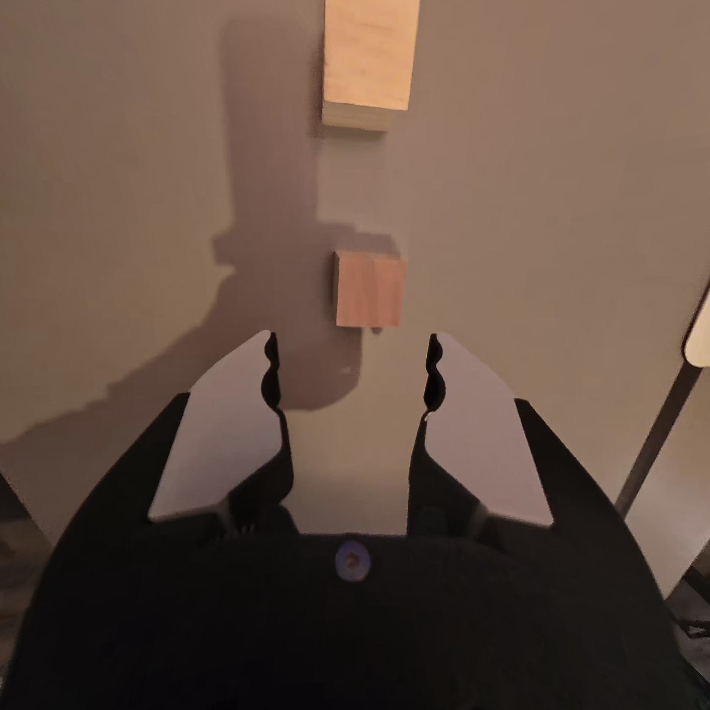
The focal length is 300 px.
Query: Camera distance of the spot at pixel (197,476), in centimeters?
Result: About 6.6 centimeters.
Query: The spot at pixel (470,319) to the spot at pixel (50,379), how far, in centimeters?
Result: About 30.2 centimeters.
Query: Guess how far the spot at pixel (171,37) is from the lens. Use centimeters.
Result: Approximately 14.5 centimeters.
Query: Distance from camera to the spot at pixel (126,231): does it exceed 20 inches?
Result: Nope
